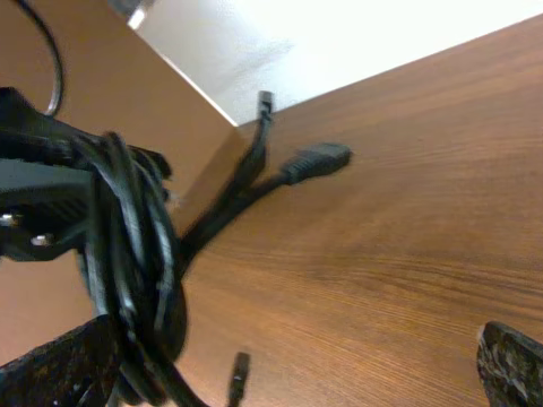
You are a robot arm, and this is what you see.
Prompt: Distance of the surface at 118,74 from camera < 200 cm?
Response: yes

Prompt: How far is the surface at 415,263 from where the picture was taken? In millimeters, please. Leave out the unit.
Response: 351

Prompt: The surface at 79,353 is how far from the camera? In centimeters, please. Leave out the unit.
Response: 8.1

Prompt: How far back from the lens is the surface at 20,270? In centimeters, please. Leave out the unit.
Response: 82.3

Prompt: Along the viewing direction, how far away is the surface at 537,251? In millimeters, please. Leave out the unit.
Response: 273

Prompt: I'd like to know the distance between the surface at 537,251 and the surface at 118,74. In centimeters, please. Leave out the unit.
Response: 94.6

